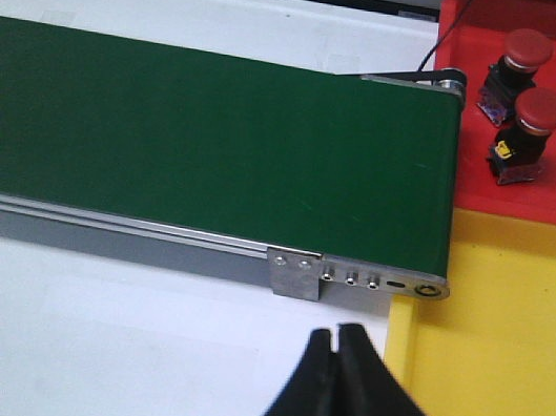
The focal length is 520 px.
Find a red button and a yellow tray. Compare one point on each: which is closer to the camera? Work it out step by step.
Red button: pixel (529, 48), depth ≈ 40.3 cm
Yellow tray: pixel (540, 367), depth ≈ 35.6 cm
Compare the depths: 35.6 < 40.3
Closer to the camera: yellow tray
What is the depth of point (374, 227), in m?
0.326
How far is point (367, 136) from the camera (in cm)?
36.1
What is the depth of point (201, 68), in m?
0.383
